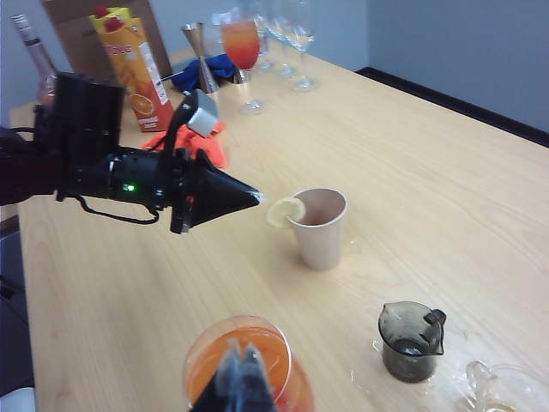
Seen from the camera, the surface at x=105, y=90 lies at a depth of 34 centimetres.
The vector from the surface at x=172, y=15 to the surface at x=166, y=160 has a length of 170 centimetres.
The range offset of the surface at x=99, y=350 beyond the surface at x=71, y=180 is 13 centimetres.
